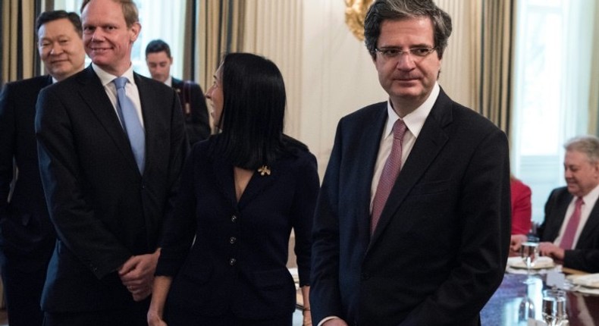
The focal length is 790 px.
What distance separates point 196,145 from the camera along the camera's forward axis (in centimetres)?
240

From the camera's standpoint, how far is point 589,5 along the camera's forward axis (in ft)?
26.1

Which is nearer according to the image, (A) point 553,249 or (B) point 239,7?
(A) point 553,249

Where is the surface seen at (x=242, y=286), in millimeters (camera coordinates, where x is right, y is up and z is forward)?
(-165, -355, 2268)

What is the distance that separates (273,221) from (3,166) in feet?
4.10

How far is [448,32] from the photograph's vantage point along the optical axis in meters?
1.88

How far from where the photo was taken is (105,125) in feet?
8.48

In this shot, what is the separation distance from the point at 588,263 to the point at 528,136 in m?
4.24

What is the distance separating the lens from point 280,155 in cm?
236

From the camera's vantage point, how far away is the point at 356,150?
1.99 meters

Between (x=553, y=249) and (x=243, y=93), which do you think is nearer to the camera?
(x=243, y=93)

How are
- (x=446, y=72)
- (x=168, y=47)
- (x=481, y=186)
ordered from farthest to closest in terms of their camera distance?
1. (x=446, y=72)
2. (x=168, y=47)
3. (x=481, y=186)

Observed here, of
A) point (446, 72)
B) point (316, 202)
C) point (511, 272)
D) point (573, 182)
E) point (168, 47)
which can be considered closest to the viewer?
point (316, 202)

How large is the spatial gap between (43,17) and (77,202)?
0.98 metres

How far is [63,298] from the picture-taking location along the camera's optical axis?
2.52 m

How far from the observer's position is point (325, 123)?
6602 millimetres

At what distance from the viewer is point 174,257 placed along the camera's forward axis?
2369mm

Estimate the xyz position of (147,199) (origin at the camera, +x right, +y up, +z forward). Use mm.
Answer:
(-504, -119, 2609)

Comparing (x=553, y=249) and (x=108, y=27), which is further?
(x=553, y=249)

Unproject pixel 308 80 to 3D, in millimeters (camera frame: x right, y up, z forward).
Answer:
(78, 680, 6508)

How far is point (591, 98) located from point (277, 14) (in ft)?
12.0

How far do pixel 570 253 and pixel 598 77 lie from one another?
455cm

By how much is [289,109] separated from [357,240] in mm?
4493
